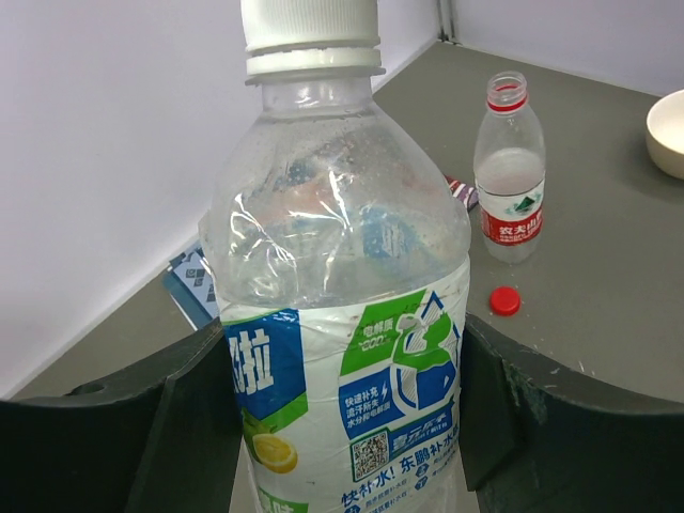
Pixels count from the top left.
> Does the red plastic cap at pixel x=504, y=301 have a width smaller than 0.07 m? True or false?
true
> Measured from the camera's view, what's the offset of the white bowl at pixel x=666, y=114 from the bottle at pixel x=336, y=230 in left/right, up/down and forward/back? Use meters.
0.373 m to the right / 0.160 m up / 0.400 m forward
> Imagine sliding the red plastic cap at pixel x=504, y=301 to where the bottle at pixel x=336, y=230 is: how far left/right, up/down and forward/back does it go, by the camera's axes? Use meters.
0.175 m to the left / 0.054 m up / 0.378 m back
